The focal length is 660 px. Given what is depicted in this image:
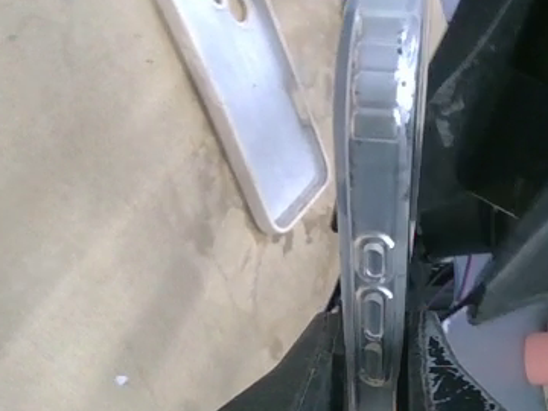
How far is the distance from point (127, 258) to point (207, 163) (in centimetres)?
7.2

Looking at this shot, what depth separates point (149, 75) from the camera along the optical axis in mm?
320

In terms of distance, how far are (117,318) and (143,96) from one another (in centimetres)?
10.0

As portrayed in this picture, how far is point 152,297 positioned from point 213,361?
1.99 inches

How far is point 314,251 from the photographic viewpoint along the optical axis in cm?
41.9

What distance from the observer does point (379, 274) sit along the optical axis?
94mm

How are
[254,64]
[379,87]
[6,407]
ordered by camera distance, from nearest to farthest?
[379,87], [6,407], [254,64]

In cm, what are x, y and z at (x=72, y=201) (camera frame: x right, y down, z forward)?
(-7.7, -0.1, 27.9)

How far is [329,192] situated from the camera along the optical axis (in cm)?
44.2

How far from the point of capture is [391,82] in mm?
81

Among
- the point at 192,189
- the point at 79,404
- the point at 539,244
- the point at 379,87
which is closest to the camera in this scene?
the point at 379,87

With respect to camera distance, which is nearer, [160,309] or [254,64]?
[160,309]

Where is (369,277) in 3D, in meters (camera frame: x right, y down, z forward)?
(0.014, 0.011, 0.095)

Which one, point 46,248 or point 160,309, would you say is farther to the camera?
point 160,309

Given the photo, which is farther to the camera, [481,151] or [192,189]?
[192,189]

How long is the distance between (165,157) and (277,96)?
0.098 meters

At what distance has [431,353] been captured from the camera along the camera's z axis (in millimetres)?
108

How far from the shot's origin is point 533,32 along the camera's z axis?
0.693 ft

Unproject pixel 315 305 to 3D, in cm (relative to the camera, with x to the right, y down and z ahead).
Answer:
(2.7, 6.3, 41.5)

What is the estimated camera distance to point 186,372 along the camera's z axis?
12.47 inches

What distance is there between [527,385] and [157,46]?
645 mm

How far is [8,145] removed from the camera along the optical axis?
259mm

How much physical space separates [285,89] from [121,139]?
0.131 m
